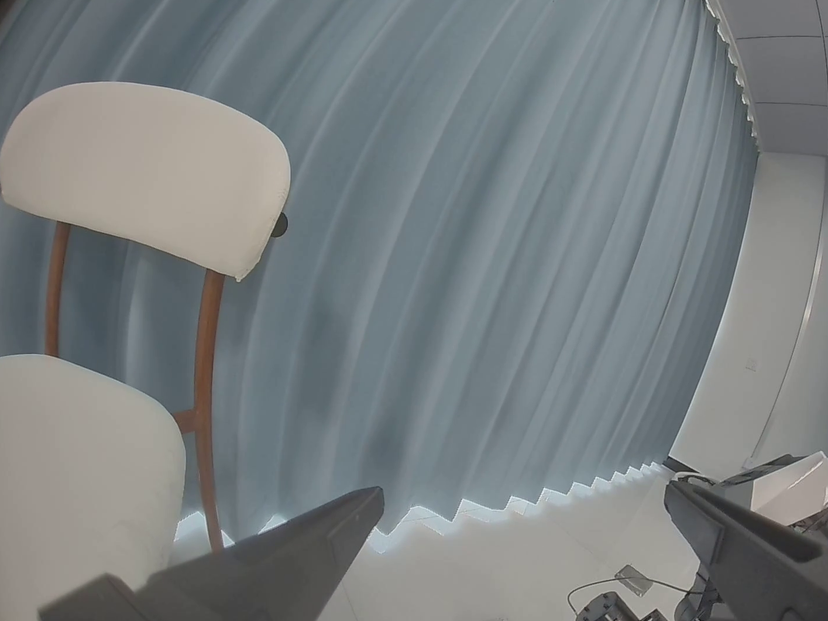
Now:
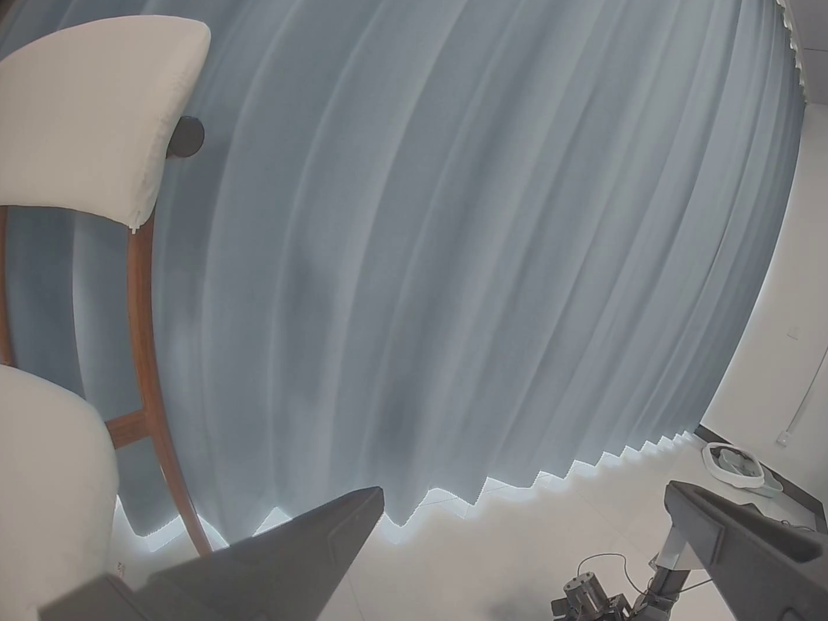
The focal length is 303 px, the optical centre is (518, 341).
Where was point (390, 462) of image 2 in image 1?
[379, 477]
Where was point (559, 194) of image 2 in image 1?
[521, 258]
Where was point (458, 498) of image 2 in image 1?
[438, 515]
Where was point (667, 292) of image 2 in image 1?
[620, 334]
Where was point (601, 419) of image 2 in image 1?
[567, 449]
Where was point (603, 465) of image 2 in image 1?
[574, 494]
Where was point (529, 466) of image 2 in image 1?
[502, 489]
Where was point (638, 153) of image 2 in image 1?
[587, 221]
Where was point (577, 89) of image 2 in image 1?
[536, 174]
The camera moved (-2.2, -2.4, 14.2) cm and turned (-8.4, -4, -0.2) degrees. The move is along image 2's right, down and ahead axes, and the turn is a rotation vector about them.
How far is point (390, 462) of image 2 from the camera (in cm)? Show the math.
Same point in image 1: (379, 477)
Lens distortion: too large to triangulate
Depth ≈ 55.8 cm
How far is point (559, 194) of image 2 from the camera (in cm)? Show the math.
Same point in image 1: (521, 258)
Lens distortion: too large to triangulate
Depth ≈ 54.4 cm
